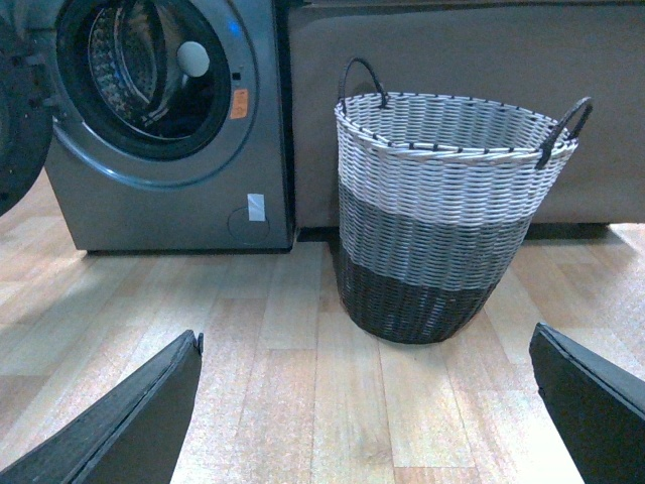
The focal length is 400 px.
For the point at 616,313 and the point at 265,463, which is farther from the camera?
the point at 616,313

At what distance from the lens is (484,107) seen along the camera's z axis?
87.3 cm

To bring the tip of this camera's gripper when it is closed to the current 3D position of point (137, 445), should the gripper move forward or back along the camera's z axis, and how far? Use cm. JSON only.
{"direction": "back", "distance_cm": 2.4}

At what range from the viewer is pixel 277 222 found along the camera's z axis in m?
1.056

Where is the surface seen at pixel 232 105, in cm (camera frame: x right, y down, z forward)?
(-20.1, -31.5, 89.0)

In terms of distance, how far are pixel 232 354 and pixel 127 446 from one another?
775 millimetres

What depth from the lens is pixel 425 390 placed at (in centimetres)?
73.2

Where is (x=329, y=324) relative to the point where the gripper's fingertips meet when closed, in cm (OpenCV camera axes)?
(0.6, 14.8, 78.5)

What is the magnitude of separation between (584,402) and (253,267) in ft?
3.312

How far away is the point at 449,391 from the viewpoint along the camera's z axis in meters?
0.728

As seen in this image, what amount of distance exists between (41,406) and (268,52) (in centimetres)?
79.8

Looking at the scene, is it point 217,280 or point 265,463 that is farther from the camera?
point 217,280

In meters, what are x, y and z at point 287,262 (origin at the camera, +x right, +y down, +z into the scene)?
(-0.094, 0.043, 1.082)

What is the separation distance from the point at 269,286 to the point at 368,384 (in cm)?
36.4

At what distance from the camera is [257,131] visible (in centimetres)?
92.4

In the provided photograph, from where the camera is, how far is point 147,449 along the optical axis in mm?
79

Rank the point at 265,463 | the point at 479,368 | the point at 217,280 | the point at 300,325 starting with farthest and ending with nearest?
the point at 217,280
the point at 300,325
the point at 479,368
the point at 265,463

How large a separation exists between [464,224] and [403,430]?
1.166 ft

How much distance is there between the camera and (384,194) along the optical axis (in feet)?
2.270

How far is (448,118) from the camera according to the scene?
3.003ft

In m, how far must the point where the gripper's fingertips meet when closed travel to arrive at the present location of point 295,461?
0.605

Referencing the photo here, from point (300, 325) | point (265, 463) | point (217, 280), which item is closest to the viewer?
point (265, 463)

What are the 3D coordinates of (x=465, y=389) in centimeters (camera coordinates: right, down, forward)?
(26.1, 26.2, 73.2)

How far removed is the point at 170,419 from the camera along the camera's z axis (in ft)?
0.284

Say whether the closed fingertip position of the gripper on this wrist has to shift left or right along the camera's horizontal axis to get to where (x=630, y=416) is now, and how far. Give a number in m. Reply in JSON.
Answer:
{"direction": "right", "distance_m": 0.048}

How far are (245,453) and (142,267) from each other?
2.053 ft

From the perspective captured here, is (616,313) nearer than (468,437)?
No
